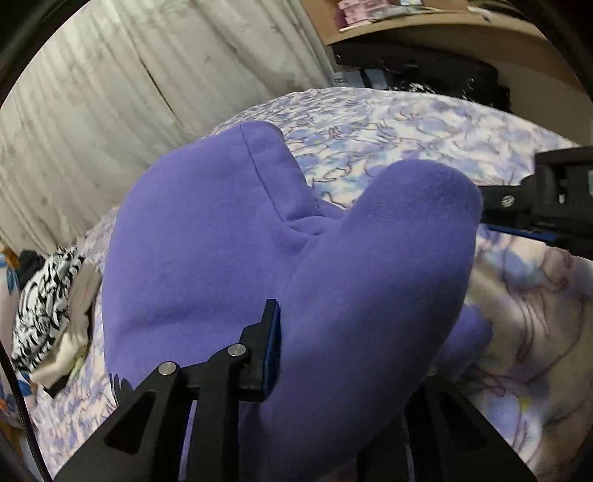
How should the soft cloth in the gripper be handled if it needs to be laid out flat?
Lower it gently onto a clear area, release it, then spread it out by pulling its edges apart.
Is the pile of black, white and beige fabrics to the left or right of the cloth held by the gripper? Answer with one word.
Left
Please estimate how far the spot at pixel (245, 367) lies from the spot at pixel (479, 258). (in inches) A rough figure will do. Number only.
7
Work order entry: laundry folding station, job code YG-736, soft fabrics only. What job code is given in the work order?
The job code is YG-736.
Depth estimate for the purple fleece garment at (222, 230), please. (in inches) A rough figure will do. Number only.
6
Distance of the spot at pixel (261, 115) relative to the purple fleece garment at (222, 230)? (in inches) A rough figure will do. Number only.
31
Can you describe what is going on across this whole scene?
A black gripper is holding up a piece of soft purple fabric above a surface covered with a floral-patterned cloth. A pile of other fabrics sits off to the left, and a pale curtain hangs behind. A curved wooden shelf with some items on it is at the upper right.
